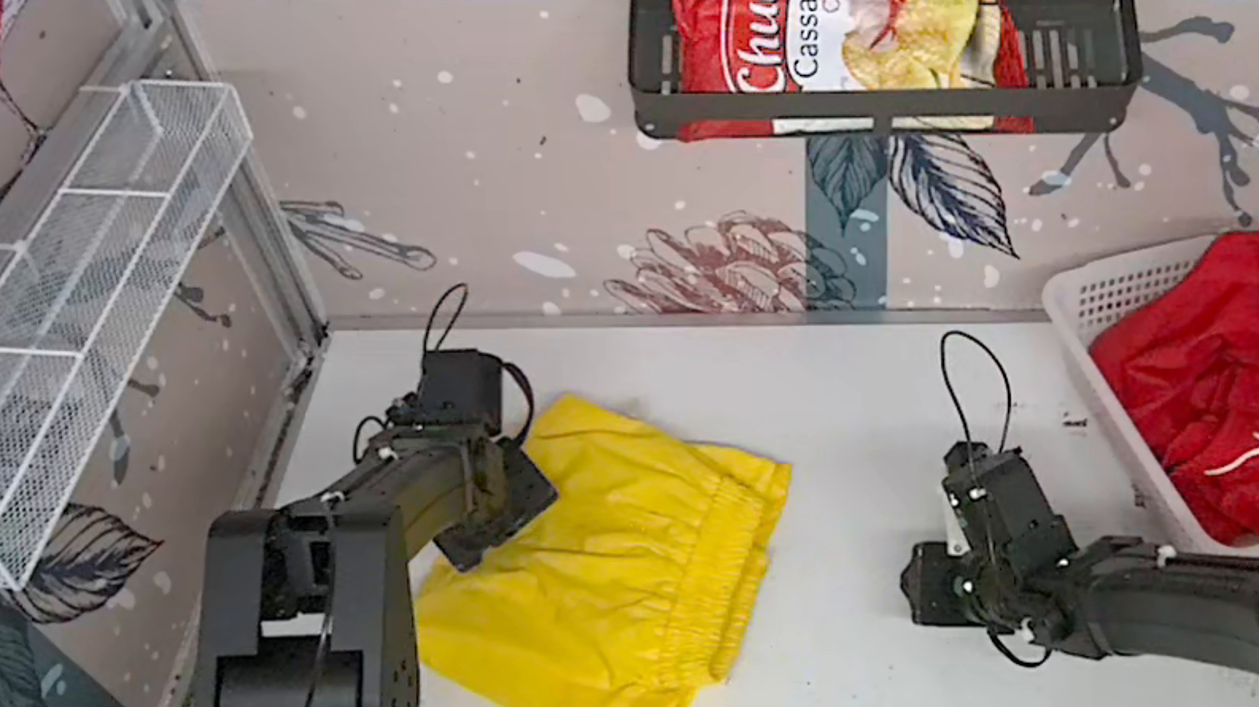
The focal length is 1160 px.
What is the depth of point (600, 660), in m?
0.948
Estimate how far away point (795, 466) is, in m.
1.121
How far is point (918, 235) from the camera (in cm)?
122.9
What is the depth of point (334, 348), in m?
1.245
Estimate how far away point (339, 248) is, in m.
1.234
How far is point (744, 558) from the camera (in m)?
1.005
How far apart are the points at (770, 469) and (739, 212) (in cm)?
29.6
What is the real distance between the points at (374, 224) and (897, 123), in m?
0.589
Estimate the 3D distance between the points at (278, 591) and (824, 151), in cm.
71.7
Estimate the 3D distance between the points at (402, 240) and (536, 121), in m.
0.214
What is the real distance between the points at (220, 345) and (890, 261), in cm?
69.2
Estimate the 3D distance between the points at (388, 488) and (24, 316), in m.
0.345
